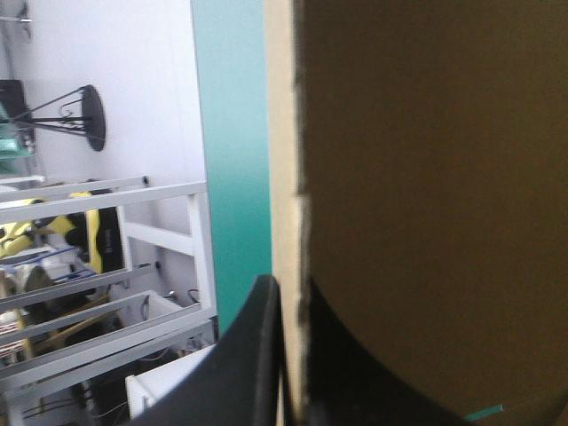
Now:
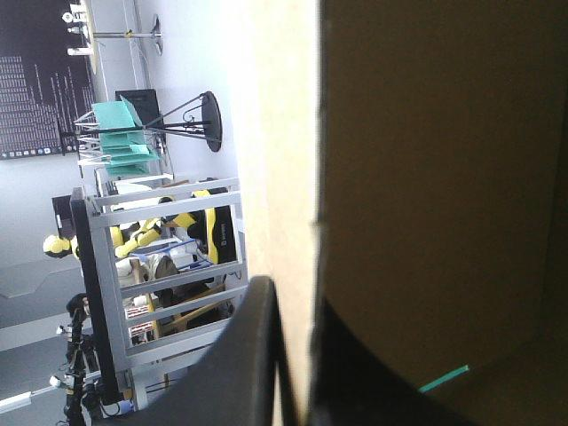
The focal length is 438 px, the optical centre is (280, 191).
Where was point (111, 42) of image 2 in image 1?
out of view
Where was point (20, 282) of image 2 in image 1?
out of view
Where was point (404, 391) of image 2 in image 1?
on the gripper
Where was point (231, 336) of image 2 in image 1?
on the gripper
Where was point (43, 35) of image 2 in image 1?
out of view
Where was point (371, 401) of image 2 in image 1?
on the gripper
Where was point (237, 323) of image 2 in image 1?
on the gripper
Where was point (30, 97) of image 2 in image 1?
out of view
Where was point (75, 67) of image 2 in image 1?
out of view
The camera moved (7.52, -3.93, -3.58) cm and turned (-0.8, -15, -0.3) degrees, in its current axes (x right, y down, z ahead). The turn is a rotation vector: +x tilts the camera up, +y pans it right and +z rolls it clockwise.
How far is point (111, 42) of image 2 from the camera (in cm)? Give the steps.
In image 1: out of view, so can't triangulate
Estimated depth ≈ 494.5 cm
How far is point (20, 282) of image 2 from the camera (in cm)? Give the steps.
In image 1: out of view, so can't triangulate
Estimated depth ≈ 457.3 cm
